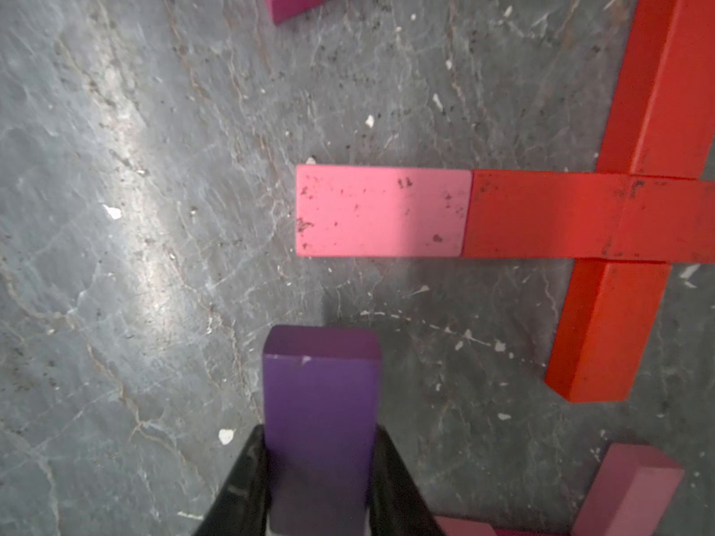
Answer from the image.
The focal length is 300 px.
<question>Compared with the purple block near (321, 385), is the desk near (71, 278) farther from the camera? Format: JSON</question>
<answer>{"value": true}</answer>
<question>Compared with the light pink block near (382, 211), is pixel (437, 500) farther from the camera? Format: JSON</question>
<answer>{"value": true}</answer>
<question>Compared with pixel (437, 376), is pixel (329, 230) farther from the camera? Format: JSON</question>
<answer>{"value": false}</answer>
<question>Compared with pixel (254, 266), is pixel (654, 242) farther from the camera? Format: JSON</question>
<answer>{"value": true}</answer>
